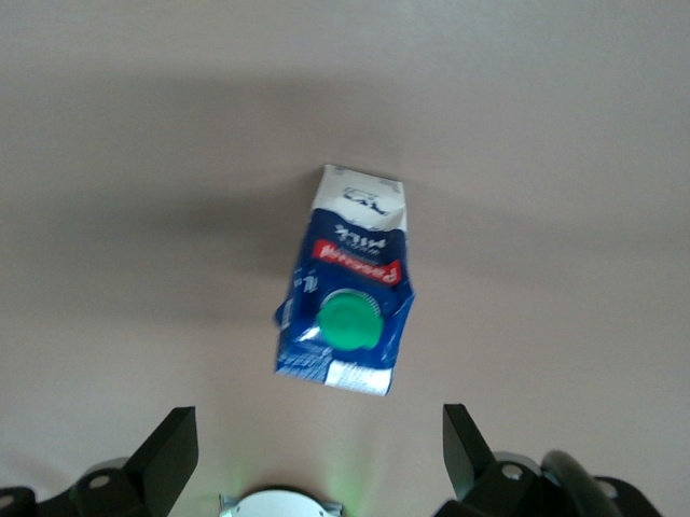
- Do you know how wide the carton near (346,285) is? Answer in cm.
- Approximately 7.4 cm.
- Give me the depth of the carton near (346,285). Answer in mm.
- Maybe 239 mm.
